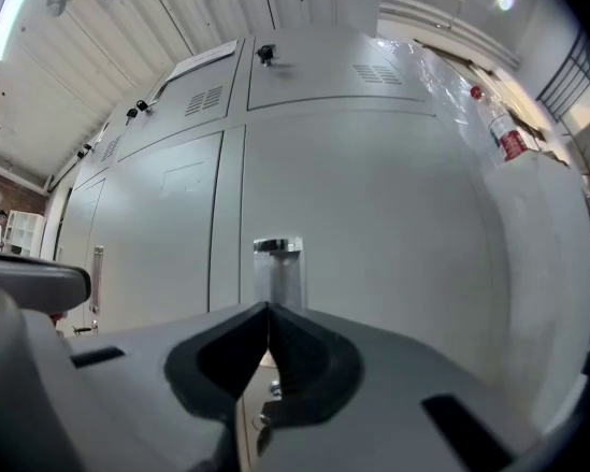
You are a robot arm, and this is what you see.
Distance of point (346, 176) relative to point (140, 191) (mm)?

Straight line: 265 mm.

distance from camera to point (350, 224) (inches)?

That's 5.3 in.

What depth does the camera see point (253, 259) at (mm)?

The depth is 134 mm.

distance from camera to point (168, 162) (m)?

Looks like 0.167 m.

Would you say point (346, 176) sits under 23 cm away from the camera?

yes

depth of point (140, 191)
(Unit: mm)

Close to 162 mm.

